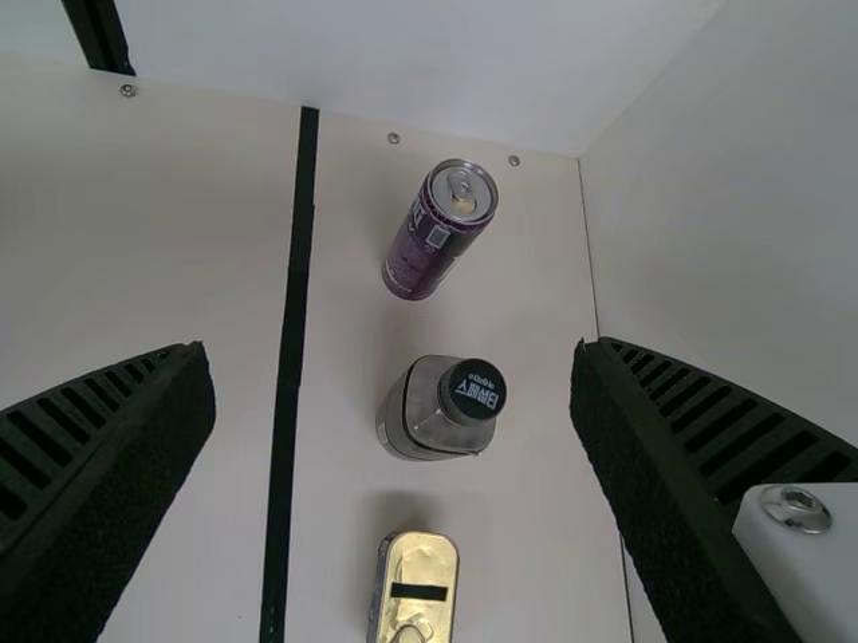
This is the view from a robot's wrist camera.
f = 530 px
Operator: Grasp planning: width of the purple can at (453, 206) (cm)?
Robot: I'd say 5.1 cm.
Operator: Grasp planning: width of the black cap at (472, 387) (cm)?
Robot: I'd say 4.1 cm.
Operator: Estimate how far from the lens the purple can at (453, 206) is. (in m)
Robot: The purple can at (453, 206) sits about 0.376 m away.
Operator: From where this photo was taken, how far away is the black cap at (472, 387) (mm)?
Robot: I'd estimate 318 mm.
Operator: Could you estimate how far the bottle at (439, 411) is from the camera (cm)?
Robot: Maybe 33.3 cm.
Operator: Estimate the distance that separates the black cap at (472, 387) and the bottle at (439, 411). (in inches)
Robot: Just about 1.2 in.
